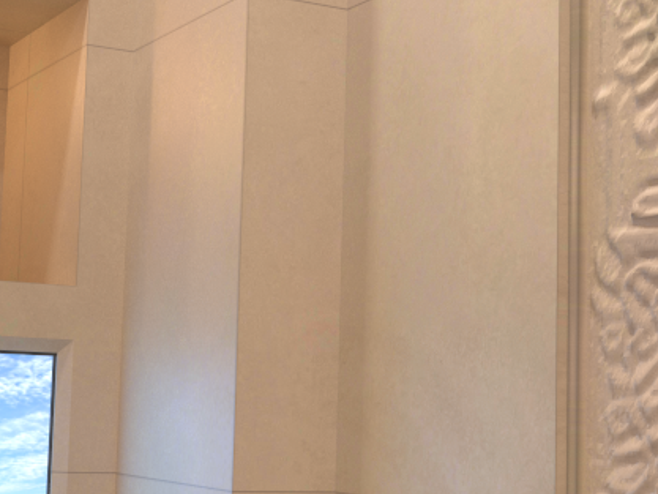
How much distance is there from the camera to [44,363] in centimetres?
203

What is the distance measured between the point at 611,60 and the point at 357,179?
44 cm

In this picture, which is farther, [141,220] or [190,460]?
[141,220]

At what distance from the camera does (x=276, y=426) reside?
5.84 feet

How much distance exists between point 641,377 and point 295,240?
1.82ft

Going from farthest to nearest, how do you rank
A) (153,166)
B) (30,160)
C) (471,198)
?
(30,160)
(153,166)
(471,198)

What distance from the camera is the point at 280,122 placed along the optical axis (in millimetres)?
1820

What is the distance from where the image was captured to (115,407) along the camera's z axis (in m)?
2.07

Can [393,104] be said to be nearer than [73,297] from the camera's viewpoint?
Yes

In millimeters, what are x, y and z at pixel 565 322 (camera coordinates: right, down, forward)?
(244, 79, 1486)

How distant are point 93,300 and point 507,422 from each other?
762 mm

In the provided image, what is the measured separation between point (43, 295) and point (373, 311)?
531 mm

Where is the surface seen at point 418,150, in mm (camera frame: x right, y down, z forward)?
(108, -117, 1719)

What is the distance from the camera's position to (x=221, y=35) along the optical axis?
187 cm

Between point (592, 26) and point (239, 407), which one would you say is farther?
point (239, 407)

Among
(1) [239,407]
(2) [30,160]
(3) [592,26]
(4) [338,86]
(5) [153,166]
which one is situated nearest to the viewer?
(3) [592,26]

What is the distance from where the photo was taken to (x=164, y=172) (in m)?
1.99

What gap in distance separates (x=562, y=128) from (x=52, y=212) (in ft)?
3.09

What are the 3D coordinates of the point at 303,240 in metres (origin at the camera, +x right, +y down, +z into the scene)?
(-0.03, -0.01, 1.82)

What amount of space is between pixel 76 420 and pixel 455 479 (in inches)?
26.2

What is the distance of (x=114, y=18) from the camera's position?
212cm

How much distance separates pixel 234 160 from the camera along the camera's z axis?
5.93ft

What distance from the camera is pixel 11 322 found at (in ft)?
6.53
